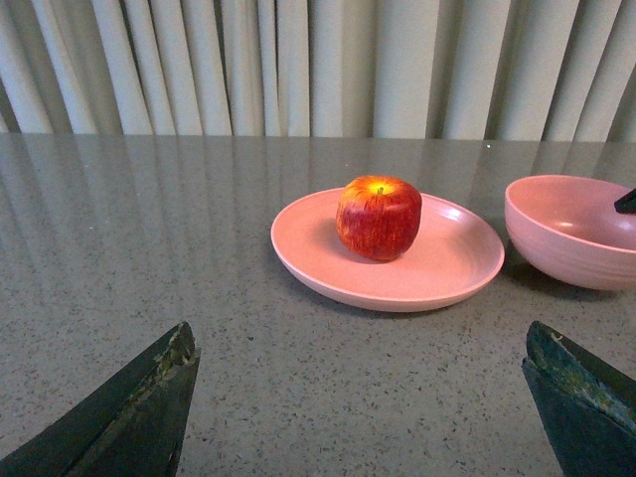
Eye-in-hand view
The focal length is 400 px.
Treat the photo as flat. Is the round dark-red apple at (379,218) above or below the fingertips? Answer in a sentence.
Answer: The round dark-red apple at (379,218) appears above the fingertips in the photo.
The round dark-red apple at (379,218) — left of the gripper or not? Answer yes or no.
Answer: no
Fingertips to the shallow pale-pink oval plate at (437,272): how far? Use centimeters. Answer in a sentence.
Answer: Distance from the claw tips to the shallow pale-pink oval plate at (437,272) is estimated at 24.8 cm.
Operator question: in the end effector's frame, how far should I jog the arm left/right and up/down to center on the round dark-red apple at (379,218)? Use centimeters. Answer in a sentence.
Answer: It's 3.9 cm right and 6.6 cm down in the gripper's frame.
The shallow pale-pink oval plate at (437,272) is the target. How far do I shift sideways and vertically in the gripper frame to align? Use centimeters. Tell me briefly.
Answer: Move 9.2 cm right and 11.8 cm down.
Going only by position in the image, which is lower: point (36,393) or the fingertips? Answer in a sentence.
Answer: In the image, point (36,393) appears lower than the fingertips.
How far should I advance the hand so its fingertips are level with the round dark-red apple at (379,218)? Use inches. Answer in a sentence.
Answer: The approach depth from the fingertips to the round dark-red apple at (379,218) is about 7.8 in.
